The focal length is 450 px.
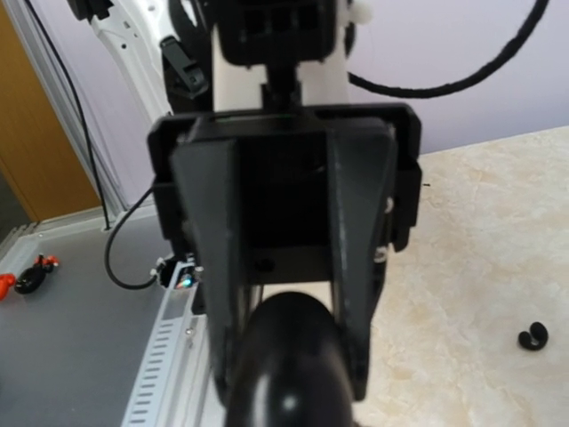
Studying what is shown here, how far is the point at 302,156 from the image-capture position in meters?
0.15

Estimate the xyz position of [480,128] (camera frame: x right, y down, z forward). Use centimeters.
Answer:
(33.3, -14.2, 71.1)

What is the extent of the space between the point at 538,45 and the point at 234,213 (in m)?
0.70

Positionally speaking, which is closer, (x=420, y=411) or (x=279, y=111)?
(x=279, y=111)

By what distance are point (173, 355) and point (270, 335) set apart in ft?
1.38

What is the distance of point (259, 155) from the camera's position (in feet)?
0.50

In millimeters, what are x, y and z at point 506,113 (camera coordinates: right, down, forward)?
(373, -165, 692)

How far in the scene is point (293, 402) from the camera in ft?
0.25

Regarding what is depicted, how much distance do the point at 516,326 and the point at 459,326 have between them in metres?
0.05

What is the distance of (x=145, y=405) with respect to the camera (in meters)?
0.43

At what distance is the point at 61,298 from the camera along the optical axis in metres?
0.63

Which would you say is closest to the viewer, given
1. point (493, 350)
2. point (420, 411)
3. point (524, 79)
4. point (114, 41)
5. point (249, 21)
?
point (249, 21)

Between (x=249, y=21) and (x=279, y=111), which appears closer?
(x=249, y=21)

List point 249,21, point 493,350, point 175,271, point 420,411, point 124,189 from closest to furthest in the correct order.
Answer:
1. point 249,21
2. point 420,411
3. point 493,350
4. point 175,271
5. point 124,189

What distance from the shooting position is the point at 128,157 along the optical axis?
2.525ft

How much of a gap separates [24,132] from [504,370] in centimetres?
146.6

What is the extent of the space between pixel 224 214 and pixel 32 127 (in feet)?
4.76

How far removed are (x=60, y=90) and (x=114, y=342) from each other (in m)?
0.42

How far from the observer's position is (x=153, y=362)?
477 mm

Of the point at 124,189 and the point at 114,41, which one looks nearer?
the point at 114,41

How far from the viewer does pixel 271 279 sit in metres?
0.18

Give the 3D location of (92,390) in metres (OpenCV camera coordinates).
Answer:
(-0.209, 0.196, 0.464)

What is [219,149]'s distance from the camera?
143 millimetres
